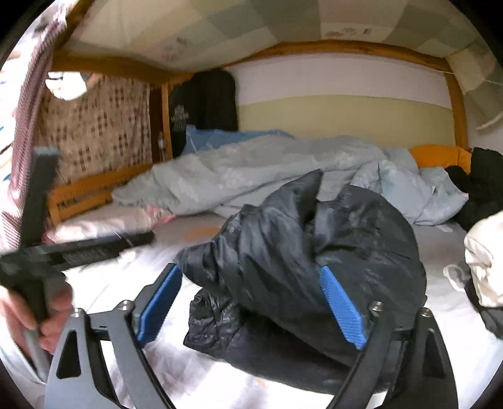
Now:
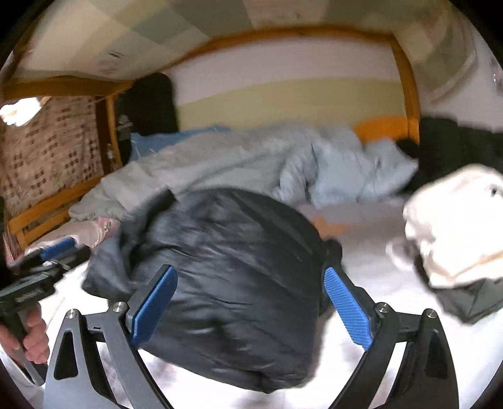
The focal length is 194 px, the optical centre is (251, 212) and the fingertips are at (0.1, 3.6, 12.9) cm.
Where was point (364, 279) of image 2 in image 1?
[429, 297]
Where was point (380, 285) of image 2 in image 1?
[441, 304]
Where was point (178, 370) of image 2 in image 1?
[269, 384]
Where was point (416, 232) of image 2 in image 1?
[474, 259]
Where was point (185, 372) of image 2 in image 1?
[278, 386]
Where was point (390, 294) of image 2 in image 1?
[450, 311]
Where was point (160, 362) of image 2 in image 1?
[247, 377]
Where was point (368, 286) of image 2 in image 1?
[430, 303]
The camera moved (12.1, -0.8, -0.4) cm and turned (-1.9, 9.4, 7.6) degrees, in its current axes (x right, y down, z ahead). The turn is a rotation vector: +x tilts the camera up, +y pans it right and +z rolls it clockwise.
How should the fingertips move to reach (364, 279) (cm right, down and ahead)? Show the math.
In image 1: (429, 297)
Lens distortion: too large to triangulate
Depth ~ 28.3 cm
Right of the camera ~ 19.8 cm
Down from the camera ~ 11.8 cm
Offset = (right, down, depth) - fingertips = (19.8, 11.8, 28.3) - (0.1, 3.6, 12.9) = (19.7, 8.2, 15.4) cm
Between the fingers? no
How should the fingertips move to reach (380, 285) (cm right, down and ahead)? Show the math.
In image 1: (441, 304)
Lens distortion: too large to triangulate
Depth ~ 25.7 cm
Right of the camera ~ 21.7 cm
Down from the camera ~ 12.3 cm
Offset = (right, down, depth) - fingertips = (21.7, 12.3, 25.7) - (0.1, 3.6, 12.9) = (21.6, 8.7, 12.8) cm
Between the fingers? no
